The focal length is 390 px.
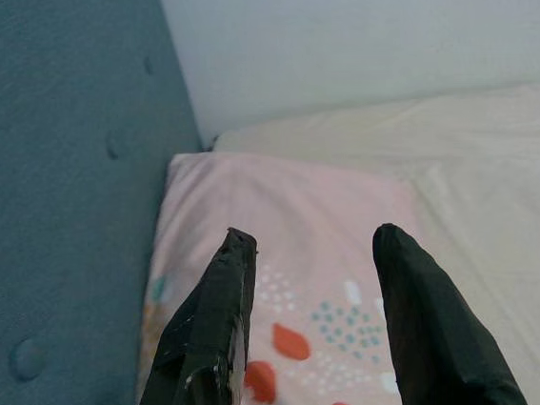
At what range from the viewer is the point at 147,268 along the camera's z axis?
407 millimetres

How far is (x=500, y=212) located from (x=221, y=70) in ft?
1.899

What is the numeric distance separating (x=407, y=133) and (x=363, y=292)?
53.4cm

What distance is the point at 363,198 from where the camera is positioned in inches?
18.78

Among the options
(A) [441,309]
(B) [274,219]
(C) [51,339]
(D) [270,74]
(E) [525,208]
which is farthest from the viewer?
(D) [270,74]

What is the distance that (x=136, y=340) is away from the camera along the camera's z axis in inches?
13.77

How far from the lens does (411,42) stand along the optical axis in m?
0.811

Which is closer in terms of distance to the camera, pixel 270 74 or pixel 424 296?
pixel 424 296

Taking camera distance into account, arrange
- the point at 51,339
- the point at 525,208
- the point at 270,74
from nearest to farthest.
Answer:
the point at 51,339
the point at 525,208
the point at 270,74

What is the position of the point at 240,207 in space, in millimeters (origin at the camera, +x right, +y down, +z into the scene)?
(-31, 5, 420)

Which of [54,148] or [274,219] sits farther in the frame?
[274,219]

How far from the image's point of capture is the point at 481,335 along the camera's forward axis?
0.067m

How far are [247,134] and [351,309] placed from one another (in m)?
0.566

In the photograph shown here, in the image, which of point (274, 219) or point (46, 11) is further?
point (274, 219)

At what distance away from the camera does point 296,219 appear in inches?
16.09

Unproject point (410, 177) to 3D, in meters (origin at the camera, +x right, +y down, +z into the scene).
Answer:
(0.256, -0.046, 0.709)

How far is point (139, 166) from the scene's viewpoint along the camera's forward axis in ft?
1.427

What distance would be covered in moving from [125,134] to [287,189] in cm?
18.3

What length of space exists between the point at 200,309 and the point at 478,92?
98.7 centimetres

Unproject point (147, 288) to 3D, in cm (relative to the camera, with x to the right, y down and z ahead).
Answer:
(-12.3, 8.6, 39.0)

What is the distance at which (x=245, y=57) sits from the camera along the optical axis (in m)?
0.790

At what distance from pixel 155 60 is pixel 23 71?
36.9 centimetres

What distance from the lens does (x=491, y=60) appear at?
853 millimetres
